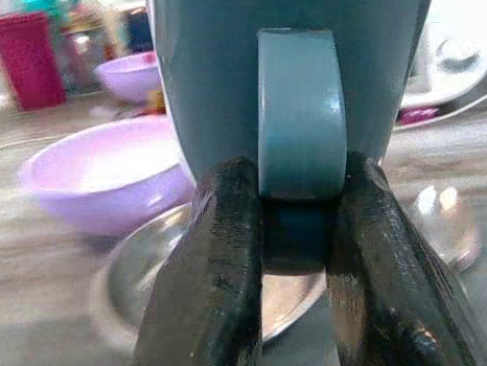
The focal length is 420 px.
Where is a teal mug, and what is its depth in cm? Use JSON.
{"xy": [288, 9], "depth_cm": 8.3}
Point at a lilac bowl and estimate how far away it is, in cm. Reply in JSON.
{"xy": [116, 193], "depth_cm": 28.0}
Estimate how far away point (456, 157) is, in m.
0.382
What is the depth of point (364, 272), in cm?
6.2
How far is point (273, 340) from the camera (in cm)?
21.4
